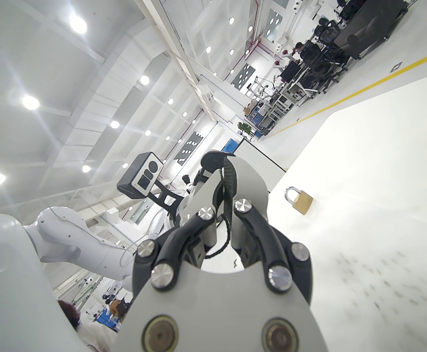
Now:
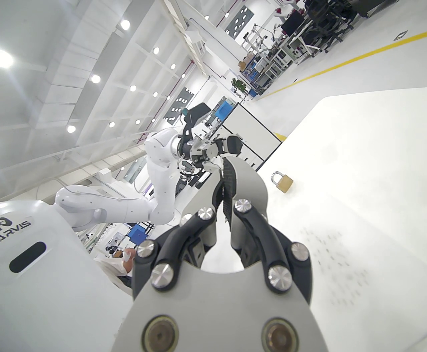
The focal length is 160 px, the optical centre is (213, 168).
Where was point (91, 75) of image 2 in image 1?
[111, 121]
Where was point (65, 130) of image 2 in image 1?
[80, 170]
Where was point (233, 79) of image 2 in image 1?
[239, 123]
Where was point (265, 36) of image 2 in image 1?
[266, 86]
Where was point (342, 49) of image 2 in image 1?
[340, 89]
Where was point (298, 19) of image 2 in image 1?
[295, 68]
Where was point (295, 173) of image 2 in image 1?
[312, 189]
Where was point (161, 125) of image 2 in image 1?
[172, 166]
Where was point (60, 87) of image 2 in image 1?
[81, 130]
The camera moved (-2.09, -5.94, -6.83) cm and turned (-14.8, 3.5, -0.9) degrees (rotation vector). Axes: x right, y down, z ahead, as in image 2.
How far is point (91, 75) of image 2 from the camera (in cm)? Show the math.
In image 1: (111, 121)
Lens distortion: too large to triangulate
Estimated depth: about 315.6 cm
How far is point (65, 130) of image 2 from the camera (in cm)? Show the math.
In image 1: (80, 170)
Lens distortion: too large to triangulate
Estimated depth: about 352.2 cm
